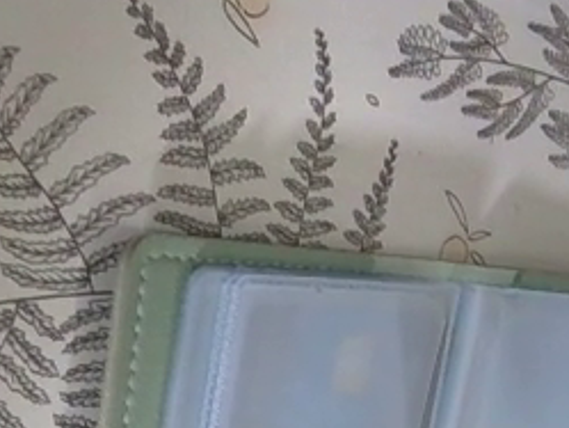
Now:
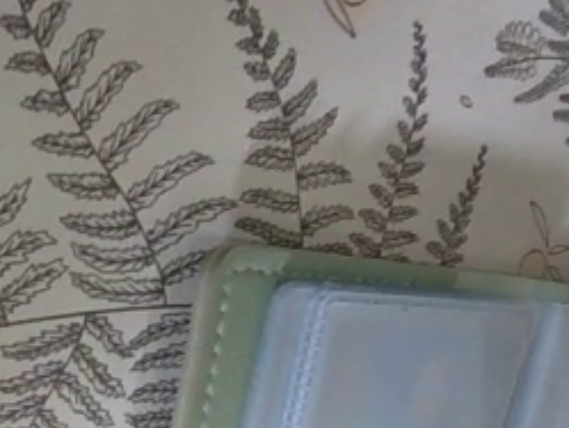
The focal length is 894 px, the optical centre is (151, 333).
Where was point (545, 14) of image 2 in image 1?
[444, 18]
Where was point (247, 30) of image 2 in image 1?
[154, 43]
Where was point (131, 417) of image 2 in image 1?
[66, 395]
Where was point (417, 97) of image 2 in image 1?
[323, 97]
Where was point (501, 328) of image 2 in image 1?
[418, 307]
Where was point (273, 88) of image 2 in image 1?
[182, 93]
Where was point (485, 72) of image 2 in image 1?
[390, 72]
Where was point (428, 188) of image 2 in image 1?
[341, 181]
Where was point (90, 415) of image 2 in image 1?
[26, 393]
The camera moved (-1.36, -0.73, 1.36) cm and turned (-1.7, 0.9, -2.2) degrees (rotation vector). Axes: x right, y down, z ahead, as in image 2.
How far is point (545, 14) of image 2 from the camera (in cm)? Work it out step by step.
Match in image 1: (444, 18)
Lens distortion: small
With the camera's turn undone = (444, 18) rotated by (1.7, -0.9, 2.2) degrees = (444, 1)
Parallax in x = 444 - 545 = -101 px
Pixels from centre = 444 - 151 = 293 px
Depth = (focal length · move right - pixels from centre · move ahead) / parallax = (894 · (-1.36) - 293 · 1.36) / (-101) = (-1215.84 - 398.48) / (-101) = -1614.32 / (-101) = 16.0 cm
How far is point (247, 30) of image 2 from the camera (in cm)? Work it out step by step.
Match in image 1: (154, 43)
Lens distortion: small
With the camera's turn undone = (154, 43) rotated by (1.7, -0.9, 2.2) degrees = (152, 13)
Parallax in x = 152 - 247 = -95 px
Pixels from centre = 152 - 151 = 1 px
Depth = (focal length · move right - pixels from centre · move ahead) / parallax = (894 · (-1.36) - 1 · 1.36) / (-95) = (-1215.84 - 1.36) / (-95) = -1217.2 / (-95) = 12.8 cm
